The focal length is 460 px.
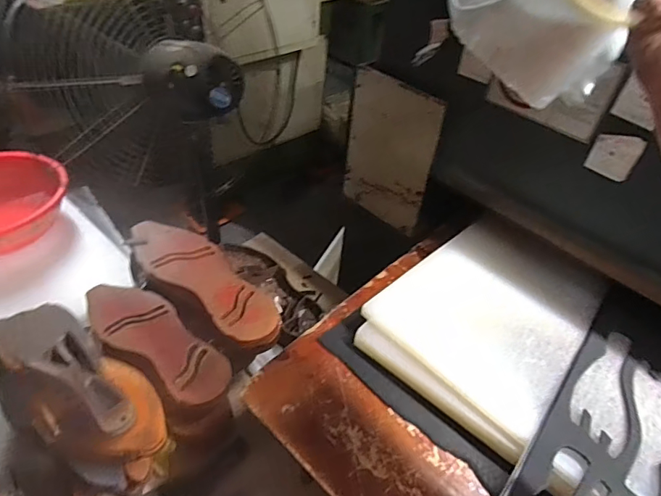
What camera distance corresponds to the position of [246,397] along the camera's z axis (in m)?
0.56

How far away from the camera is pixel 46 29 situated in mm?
1608

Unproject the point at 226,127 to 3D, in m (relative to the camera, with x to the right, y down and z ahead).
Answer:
(-0.399, -0.468, 1.774)

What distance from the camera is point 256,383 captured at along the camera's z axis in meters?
0.57

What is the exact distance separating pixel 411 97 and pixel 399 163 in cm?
11.6

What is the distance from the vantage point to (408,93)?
0.70 metres

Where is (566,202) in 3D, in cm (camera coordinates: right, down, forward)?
(32.8, -6.3, 62.6)

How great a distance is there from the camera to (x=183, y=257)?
2.565ft

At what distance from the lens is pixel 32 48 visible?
5.386 feet

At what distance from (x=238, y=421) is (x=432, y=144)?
50.1cm

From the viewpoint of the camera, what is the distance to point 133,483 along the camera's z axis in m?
0.61

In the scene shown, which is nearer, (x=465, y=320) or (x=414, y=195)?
(x=465, y=320)

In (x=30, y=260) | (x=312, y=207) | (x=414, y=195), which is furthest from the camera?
(x=312, y=207)

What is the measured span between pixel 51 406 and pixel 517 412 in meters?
0.55

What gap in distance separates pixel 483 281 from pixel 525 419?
0.19m

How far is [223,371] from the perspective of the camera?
0.64 metres

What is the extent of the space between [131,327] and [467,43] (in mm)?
613

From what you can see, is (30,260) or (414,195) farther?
(30,260)

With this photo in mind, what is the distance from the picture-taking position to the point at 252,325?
69.3cm

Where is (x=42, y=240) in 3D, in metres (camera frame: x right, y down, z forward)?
(-0.818, -0.024, 1.339)

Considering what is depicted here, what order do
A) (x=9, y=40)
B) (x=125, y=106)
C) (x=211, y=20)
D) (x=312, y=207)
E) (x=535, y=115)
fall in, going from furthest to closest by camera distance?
(x=312, y=207), (x=9, y=40), (x=211, y=20), (x=125, y=106), (x=535, y=115)

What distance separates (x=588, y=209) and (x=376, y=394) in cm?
37.1

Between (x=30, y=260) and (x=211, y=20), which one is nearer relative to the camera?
(x=30, y=260)
